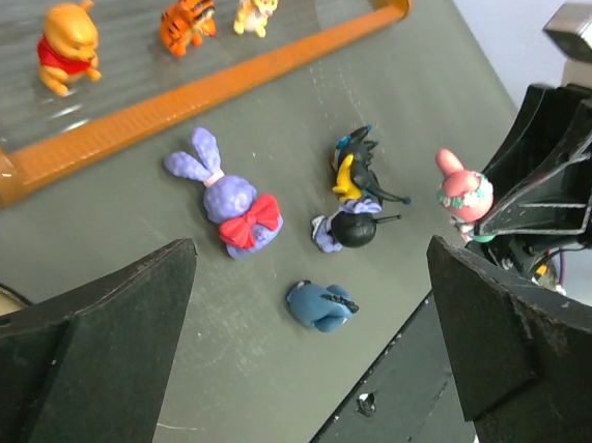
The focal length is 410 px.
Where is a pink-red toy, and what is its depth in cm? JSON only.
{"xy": [466, 189], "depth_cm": 30.0}
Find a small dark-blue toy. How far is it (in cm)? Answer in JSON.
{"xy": [318, 307], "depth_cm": 27.5}
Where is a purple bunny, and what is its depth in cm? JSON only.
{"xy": [247, 217], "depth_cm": 26.4}
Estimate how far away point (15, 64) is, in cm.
23.6
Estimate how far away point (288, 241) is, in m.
0.32
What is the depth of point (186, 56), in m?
0.31
